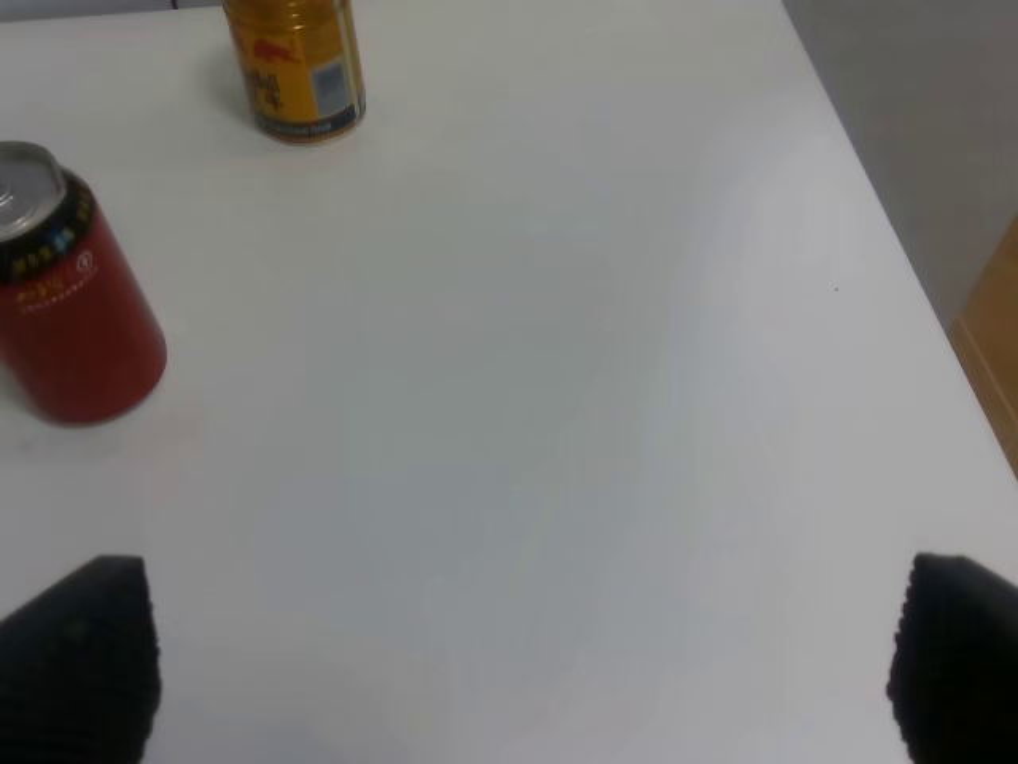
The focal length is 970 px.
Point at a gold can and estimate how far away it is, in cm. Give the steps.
Position in the image: (295, 64)
Edges: (243, 75), (358, 57)
Span in the image = sqrt((358 - 243)**2 + (75 - 57)**2) = 116 px
Actual span ~ 6.1 cm
Depth = focal length * actual span / span in the image = 970 * 6.1 / 116 = 51.0 cm
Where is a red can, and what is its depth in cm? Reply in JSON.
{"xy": [64, 295], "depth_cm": 37.2}
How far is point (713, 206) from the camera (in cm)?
51.5
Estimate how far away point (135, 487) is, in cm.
41.1
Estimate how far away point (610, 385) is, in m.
0.444
